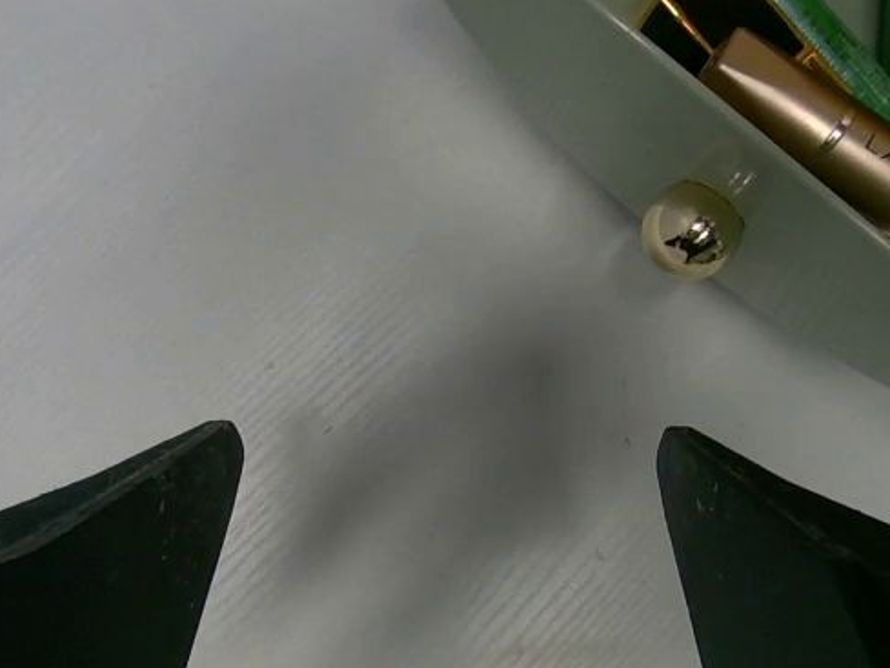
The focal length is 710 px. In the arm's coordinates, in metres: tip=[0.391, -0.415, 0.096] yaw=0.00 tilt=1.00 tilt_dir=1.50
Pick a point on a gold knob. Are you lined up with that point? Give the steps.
Gold knob: at (696, 235)
Spot straight below the gripper: (432, 440)
Offset right in the image ≈ 0.058 m
Offset up in the image ≈ 0.047 m
Image right, in the arm's axes = (cos(yaw), sin(yaw)) = (cos(0.00), sin(0.00)) = (1.000, 0.000)
Image up, in the arm's axes = (-sin(yaw), cos(yaw)) = (0.000, 1.000)
Move = offset right * image right + offset up * image up = 0.058 * (1.000, 0.000) + 0.047 * (0.000, 1.000) = (0.058, 0.047) m
Goal = tip + move = (0.391, -0.415) + (0.058, 0.047) = (0.449, -0.368) m
Length of the move = sqrt(0.058^2 + 0.047^2) = 0.075 m
Lined up (within 0.02 m)? 0.075 >= 0.02, so no
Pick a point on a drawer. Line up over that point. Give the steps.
Drawer: at (570, 66)
Spot straight below the gripper: (432, 440)
Offset right in the image ≈ 0.027 m
Offset up in the image ≈ 0.083 m
Image right, in the arm's axes = (cos(yaw), sin(yaw)) = (cos(0.00), sin(0.00)) = (1.000, 0.000)
Image up, in the arm's axes = (-sin(yaw), cos(yaw)) = (0.000, 1.000)
Move = offset right * image right + offset up * image up = 0.027 * (1.000, 0.000) + 0.083 * (0.000, 1.000) = (0.027, 0.083) m
Goal = tip + move = (0.391, -0.415) + (0.027, 0.083) = (0.418, -0.332) m
Length of the move = sqrt(0.027^2 + 0.083^2) = 0.087 m
Already lined up (within 0.02 m)? 0.087 >= 0.02, so no
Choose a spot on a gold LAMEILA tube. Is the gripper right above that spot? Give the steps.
Gold LAMEILA tube: at (865, 157)
Spot straight below the gripper: (432, 440)
Offset right in the image ≈ 0.102 m
Offset up in the image ≈ 0.068 m
Image right, in the arm's axes = (cos(yaw), sin(yaw)) = (cos(0.00), sin(0.00)) = (1.000, 0.000)
Image up, in the arm's axes = (-sin(yaw), cos(yaw)) = (0.000, 1.000)
Move = offset right * image right + offset up * image up = 0.102 * (1.000, 0.000) + 0.068 * (0.000, 1.000) = (0.102, 0.068) m
Goal = tip + move = (0.391, -0.415) + (0.102, 0.068) = (0.493, -0.347) m
Length of the move = sqrt(0.102^2 + 0.068^2) = 0.123 m
Lined up (within 0.02 m)? 0.123 >= 0.02, so no
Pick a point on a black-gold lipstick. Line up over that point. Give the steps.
Black-gold lipstick: at (696, 17)
Spot straight below the gripper: (432, 440)
Offset right in the image ≈ 0.066 m
Offset up in the image ≈ 0.111 m
Image right, in the arm's axes = (cos(yaw), sin(yaw)) = (cos(0.00), sin(0.00)) = (1.000, 0.000)
Image up, in the arm's axes = (-sin(yaw), cos(yaw)) = (0.000, 1.000)
Move = offset right * image right + offset up * image up = 0.066 * (1.000, 0.000) + 0.111 * (0.000, 1.000) = (0.066, 0.111) m
Goal = tip + move = (0.391, -0.415) + (0.066, 0.111) = (0.457, -0.304) m
Length of the move = sqrt(0.066^2 + 0.111^2) = 0.129 m
Already lined up (within 0.02 m)? 0.129 >= 0.02, so no
